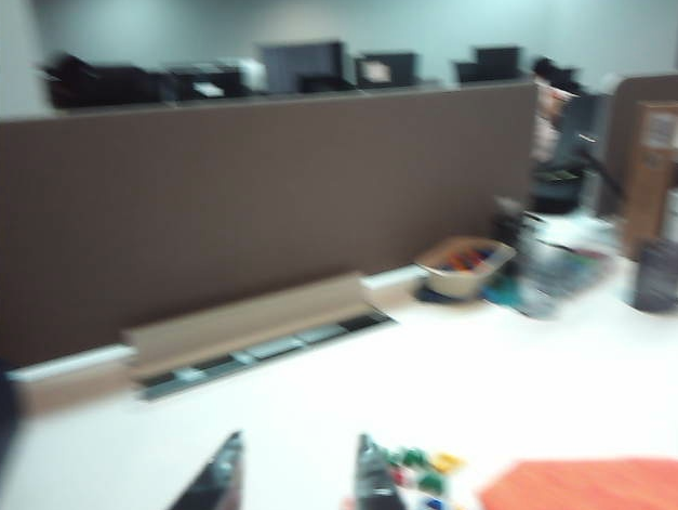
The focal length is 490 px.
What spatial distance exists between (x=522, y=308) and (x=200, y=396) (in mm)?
482

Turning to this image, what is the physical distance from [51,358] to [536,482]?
598mm

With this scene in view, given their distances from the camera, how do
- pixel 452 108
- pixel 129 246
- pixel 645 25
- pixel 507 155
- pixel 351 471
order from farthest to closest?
pixel 645 25, pixel 507 155, pixel 452 108, pixel 129 246, pixel 351 471

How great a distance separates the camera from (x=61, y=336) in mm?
649

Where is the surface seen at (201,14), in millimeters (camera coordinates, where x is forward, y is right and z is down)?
(3660, -1010, -1769)

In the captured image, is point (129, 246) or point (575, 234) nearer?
point (129, 246)

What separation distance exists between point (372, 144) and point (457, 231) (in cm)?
26.2

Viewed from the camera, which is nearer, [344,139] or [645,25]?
[344,139]

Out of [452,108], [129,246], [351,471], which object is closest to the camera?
[351,471]

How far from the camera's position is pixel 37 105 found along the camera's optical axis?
149.6 centimetres

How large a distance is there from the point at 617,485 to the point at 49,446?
1.838 feet

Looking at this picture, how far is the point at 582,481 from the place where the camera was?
0.423 m

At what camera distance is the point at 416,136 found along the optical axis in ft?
2.666

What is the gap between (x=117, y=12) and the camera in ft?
11.604

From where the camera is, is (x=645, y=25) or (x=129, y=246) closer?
(x=129, y=246)

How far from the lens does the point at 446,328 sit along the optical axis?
2.380ft

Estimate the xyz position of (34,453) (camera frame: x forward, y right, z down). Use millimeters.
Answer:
(521, -320, 208)

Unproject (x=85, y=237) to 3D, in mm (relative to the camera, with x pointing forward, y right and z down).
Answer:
(626, -317, -22)

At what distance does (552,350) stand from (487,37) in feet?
13.603

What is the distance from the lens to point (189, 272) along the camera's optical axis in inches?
27.64

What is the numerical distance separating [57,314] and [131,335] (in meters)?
0.094

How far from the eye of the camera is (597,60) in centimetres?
387.5

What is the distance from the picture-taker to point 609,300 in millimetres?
780
